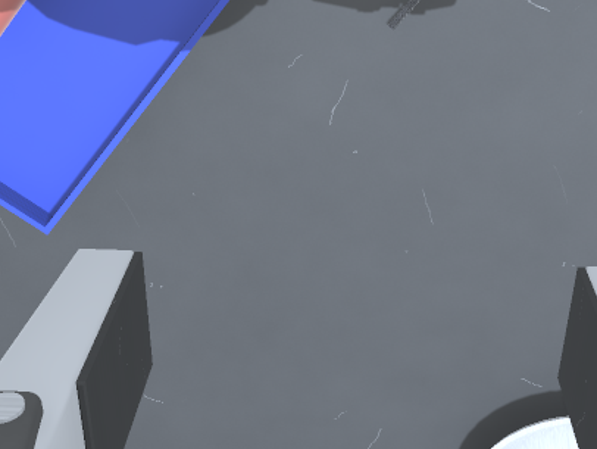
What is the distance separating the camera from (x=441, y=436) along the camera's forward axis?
1.292 feet

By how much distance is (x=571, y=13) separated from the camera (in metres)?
0.289

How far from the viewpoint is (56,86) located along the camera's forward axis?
0.319m

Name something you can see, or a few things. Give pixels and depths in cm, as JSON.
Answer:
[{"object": "tray", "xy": [93, 8], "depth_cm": 30.2}, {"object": "bolt", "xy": [415, 0], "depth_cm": 28.8}]

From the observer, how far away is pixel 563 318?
0.354m

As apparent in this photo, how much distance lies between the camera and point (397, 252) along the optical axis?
1.133 ft

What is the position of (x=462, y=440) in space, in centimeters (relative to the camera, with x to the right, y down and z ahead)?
(7.5, 9.8, 39.4)

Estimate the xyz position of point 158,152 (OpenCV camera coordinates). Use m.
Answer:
(-0.053, -0.027, 0.332)

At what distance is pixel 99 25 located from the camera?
0.305m

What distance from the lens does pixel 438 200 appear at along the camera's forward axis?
1.087 feet

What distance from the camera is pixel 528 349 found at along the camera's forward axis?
364 mm
